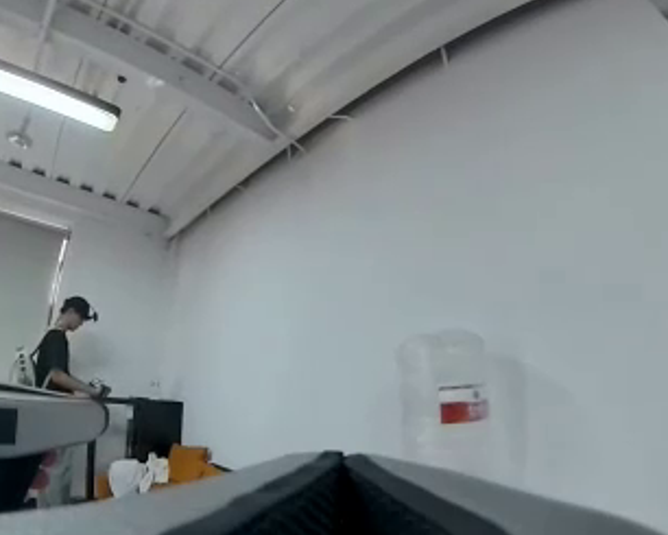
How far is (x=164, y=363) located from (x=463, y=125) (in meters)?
3.20

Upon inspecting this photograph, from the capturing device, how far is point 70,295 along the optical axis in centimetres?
265.4

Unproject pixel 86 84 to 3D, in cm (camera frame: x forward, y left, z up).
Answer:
(171.9, 162.1, 122.9)

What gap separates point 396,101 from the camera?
1.71 meters

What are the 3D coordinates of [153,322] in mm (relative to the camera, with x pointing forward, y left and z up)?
(3147, 1884, -554)

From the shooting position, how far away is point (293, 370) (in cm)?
168.6

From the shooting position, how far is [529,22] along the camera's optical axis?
124.1cm

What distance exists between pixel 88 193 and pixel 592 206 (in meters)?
3.92

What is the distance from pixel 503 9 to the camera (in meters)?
1.23

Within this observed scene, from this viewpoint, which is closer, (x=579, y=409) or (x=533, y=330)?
(x=579, y=409)

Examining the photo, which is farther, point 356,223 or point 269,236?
point 269,236

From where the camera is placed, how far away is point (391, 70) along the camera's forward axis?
5.394 ft

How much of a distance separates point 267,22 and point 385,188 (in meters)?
1.11

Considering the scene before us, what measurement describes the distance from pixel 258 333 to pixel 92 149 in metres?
2.12

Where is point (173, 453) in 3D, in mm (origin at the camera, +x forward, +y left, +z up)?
(2112, 1217, -1387)

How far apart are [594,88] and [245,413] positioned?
240.3 cm

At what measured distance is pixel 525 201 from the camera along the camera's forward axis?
109.6cm

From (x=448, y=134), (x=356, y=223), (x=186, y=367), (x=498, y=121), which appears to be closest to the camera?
(x=498, y=121)

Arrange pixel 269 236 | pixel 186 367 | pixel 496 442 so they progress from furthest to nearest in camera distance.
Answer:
pixel 186 367 → pixel 269 236 → pixel 496 442

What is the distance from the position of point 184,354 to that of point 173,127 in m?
1.88

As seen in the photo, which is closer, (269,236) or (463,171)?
(463,171)

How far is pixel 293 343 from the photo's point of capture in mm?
1742

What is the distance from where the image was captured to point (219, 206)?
295.7 cm
